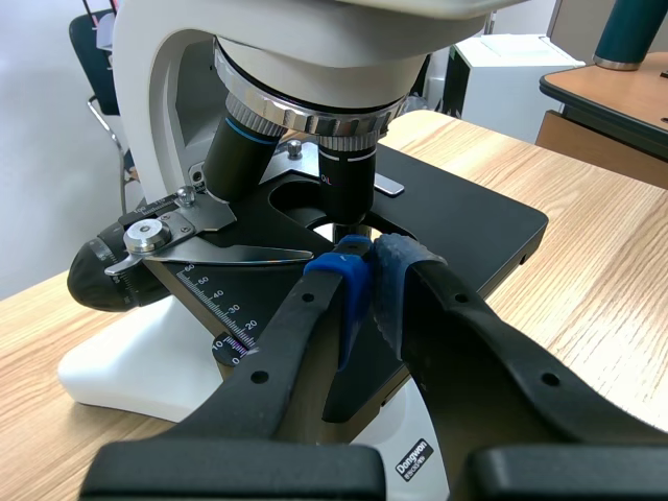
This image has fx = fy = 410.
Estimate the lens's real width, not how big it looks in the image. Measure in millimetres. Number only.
20
